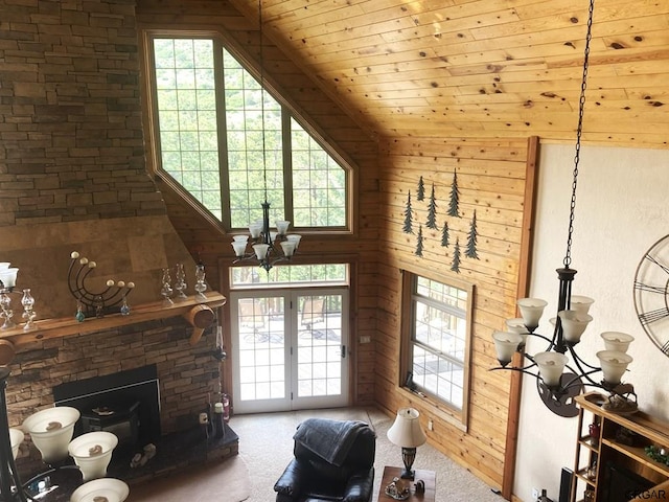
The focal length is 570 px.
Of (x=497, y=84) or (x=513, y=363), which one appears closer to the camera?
(x=497, y=84)

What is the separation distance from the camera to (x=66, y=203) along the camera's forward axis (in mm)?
5574

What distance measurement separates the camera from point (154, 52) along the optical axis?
21.0ft

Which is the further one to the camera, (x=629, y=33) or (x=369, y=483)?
(x=369, y=483)

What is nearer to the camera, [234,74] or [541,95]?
[541,95]

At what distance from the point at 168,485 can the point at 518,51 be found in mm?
5221

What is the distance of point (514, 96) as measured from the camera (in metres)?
4.57

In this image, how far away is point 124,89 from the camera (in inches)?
225

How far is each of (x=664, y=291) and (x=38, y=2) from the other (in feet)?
18.9

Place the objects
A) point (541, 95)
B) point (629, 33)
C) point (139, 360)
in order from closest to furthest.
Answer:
point (629, 33) < point (541, 95) < point (139, 360)

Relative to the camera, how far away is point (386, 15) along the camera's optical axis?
4.52 m

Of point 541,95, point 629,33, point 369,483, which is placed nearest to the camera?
point 629,33

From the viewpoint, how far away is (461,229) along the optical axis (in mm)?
5953

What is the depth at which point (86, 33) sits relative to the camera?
5.46 meters

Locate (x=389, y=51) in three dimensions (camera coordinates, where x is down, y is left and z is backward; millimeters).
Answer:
(-1740, -479, -5008)

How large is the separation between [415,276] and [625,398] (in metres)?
2.97

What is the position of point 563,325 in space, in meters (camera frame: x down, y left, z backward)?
(0.37, -1.15, -2.87)

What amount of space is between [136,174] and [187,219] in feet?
3.24

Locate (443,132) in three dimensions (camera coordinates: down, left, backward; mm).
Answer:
(-1220, -1123, -5895)

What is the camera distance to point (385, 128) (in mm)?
6633

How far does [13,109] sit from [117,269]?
1752mm

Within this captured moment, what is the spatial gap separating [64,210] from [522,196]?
14.3 ft

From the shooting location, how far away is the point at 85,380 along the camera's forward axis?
5.85 meters
